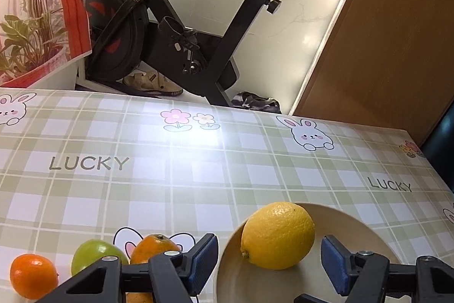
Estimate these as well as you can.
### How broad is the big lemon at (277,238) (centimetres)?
5.8

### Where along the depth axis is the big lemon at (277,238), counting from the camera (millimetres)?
214

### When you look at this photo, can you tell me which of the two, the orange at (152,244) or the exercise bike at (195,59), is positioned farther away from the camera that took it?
exercise bike

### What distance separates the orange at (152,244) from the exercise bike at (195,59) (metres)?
0.902

